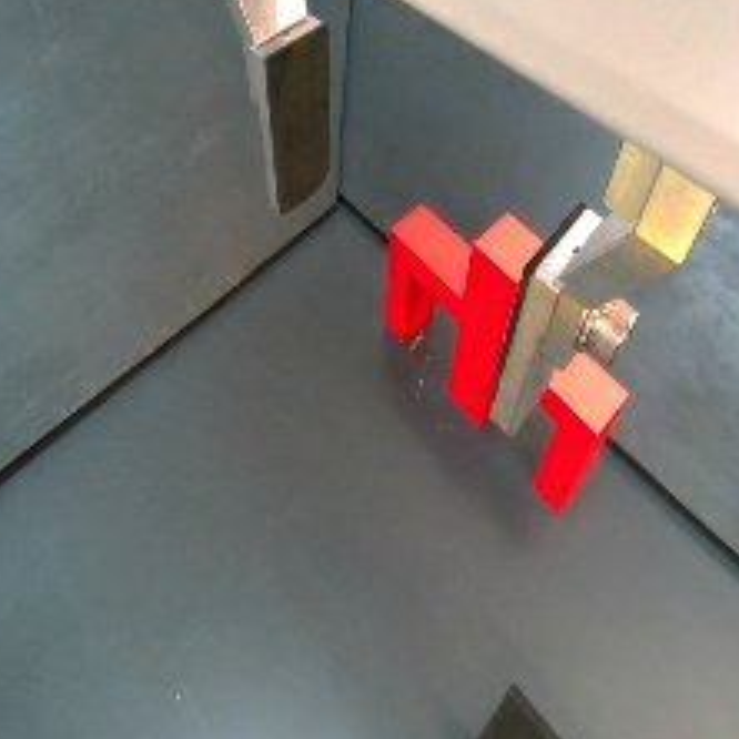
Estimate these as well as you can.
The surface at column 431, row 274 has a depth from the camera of 12.7 in.
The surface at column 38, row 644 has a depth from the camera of 10.8 in.
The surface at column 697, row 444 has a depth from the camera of 12.2 in.
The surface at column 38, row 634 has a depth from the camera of 10.9 in.
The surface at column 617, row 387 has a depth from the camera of 11.0 in.
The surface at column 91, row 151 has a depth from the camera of 13.3 in.
